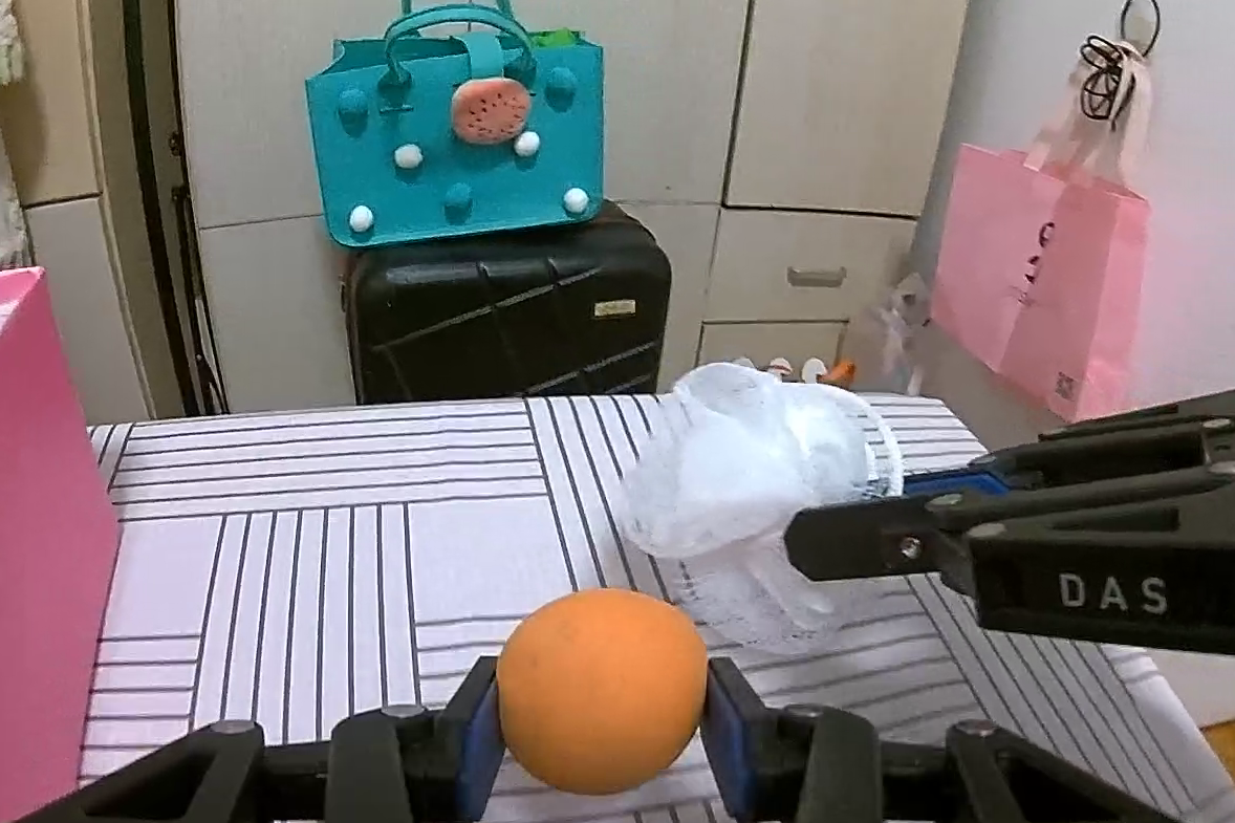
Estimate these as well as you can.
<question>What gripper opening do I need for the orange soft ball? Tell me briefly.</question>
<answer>roughly 3.7cm</answer>
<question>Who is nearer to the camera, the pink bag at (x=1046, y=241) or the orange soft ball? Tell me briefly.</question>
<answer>the orange soft ball</answer>
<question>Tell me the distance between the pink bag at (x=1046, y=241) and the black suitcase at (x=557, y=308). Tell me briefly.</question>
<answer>It comes to 57.0cm.</answer>
